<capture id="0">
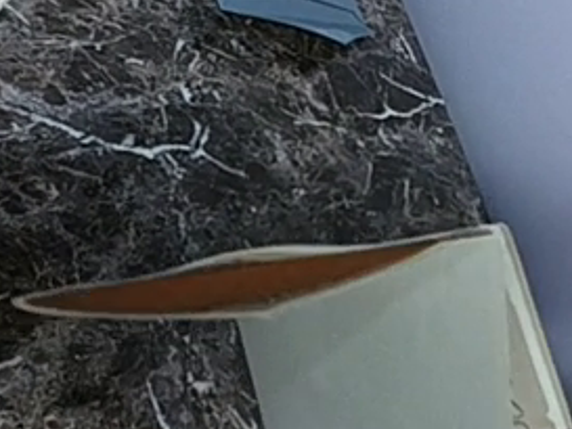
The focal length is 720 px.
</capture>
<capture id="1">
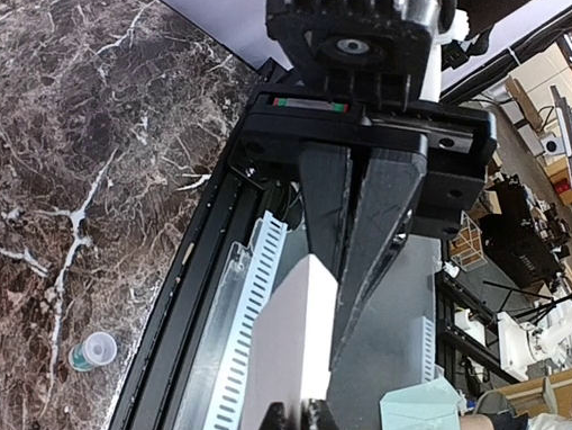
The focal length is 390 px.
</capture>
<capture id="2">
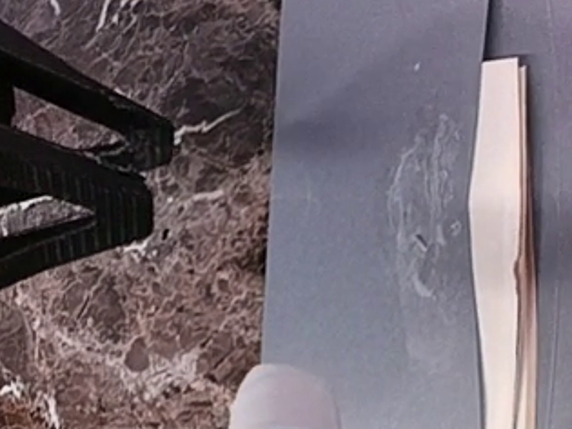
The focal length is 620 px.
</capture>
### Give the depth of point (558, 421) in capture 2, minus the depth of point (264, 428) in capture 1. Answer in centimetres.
9.0

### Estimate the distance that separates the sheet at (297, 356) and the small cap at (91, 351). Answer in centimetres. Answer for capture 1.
19.7

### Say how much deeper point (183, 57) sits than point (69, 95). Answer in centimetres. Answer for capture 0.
8.7

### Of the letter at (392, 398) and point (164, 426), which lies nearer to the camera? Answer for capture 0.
letter at (392, 398)

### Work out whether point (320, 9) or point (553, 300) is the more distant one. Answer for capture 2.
point (320, 9)

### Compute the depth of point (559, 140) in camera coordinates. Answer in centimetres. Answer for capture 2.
18.2

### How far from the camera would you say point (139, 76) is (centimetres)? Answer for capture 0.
50.3

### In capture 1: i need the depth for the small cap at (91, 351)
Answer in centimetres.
23.1

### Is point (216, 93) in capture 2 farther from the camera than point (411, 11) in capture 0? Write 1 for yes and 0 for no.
0

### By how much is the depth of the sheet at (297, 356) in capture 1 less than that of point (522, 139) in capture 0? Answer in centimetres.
73.2

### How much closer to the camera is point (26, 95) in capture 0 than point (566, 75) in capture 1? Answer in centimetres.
353.3

